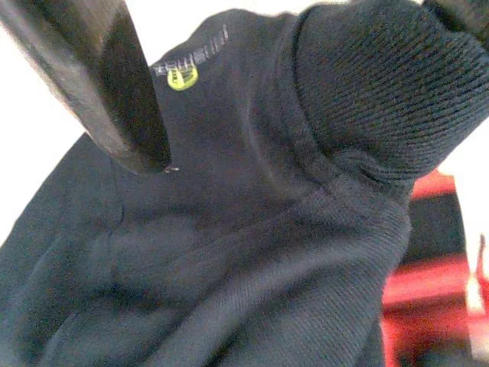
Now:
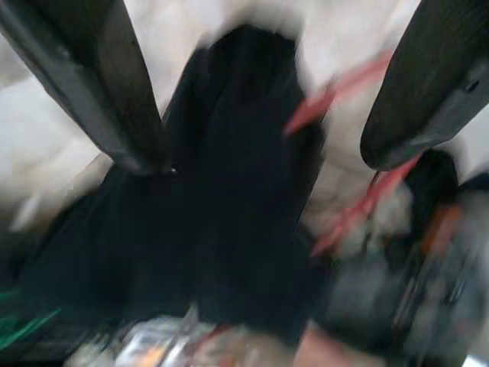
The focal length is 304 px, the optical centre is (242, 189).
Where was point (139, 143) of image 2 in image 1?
on the gripper
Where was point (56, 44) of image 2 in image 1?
on the gripper
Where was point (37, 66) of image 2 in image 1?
on the gripper
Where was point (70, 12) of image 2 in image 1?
on the gripper
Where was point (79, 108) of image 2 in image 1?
on the gripper
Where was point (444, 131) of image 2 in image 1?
on the gripper
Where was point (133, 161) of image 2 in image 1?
on the gripper
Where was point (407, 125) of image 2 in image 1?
on the gripper
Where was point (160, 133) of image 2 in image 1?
on the gripper
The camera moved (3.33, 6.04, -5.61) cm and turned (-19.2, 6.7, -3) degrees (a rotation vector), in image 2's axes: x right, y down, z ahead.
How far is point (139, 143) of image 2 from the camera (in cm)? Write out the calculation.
Match in image 1: it moves with the camera, so can't triangulate
Depth ≈ 7.8 cm
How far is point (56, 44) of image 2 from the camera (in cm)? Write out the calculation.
Match in image 1: it moves with the camera, so can't triangulate
Depth ≈ 6.0 cm
